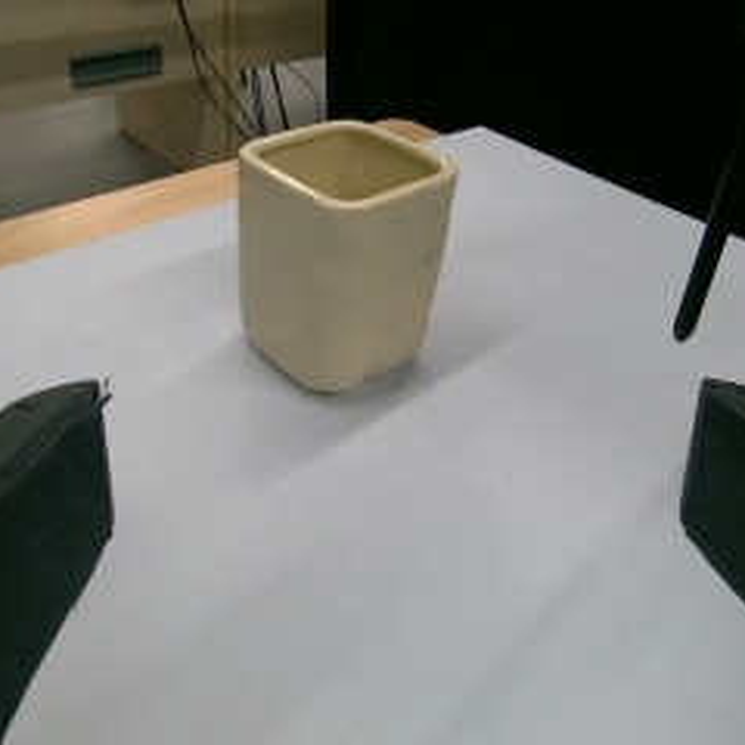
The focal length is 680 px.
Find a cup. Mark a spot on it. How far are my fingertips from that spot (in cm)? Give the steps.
Where the fingertips would meet: at (384, 417), depth: about 11.4 cm
Cup: at (308, 318), depth: about 30.7 cm
Forward = object depth - fingertip depth = 30.7 - 11.4 = 19.3 cm
Right of the fingertips: about -1.8 cm
Down from the fingertips: about -3.2 cm
Straight-line distance = sqrt(forward^2 + right^2 + down^2) = sqrt(19.3^2 + (-1.8)^2 + (-3.2)^2) = 19.6 cm
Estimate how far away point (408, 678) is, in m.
0.23
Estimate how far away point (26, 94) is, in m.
1.39
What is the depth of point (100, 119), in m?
2.19
